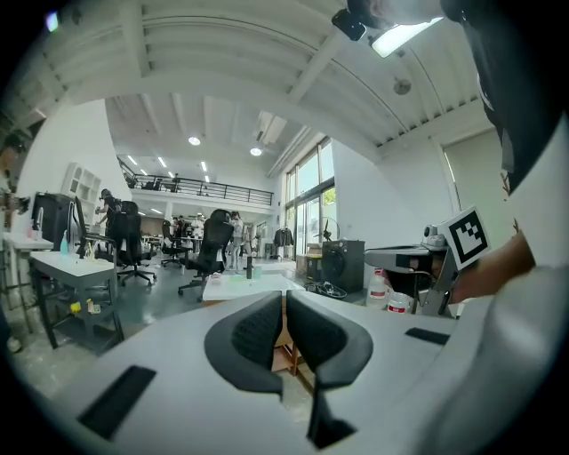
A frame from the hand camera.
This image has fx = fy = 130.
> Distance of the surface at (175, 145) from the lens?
Estimated at 4.883 metres.
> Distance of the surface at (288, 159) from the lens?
Estimated at 5.983 metres.
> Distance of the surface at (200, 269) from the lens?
Estimated at 1.525 metres.
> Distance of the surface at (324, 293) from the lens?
Estimated at 1.892 metres.
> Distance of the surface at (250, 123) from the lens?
Estimated at 4.470 metres.
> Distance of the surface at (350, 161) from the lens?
Estimated at 2.997 metres.
